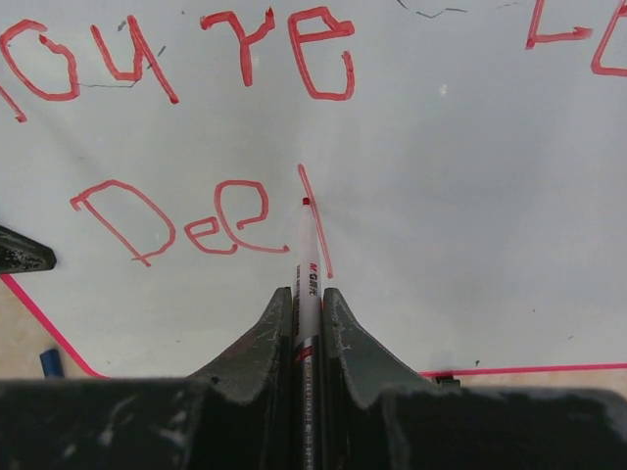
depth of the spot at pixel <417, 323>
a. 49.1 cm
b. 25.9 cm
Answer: b
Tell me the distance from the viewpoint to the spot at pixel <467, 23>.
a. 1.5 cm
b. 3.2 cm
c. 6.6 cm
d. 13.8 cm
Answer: d
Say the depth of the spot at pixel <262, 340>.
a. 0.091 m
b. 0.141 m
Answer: a
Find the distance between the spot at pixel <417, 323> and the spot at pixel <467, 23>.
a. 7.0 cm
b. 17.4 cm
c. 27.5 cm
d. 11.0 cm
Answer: b
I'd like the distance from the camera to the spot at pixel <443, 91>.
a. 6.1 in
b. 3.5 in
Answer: a
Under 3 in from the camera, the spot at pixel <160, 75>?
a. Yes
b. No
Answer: b
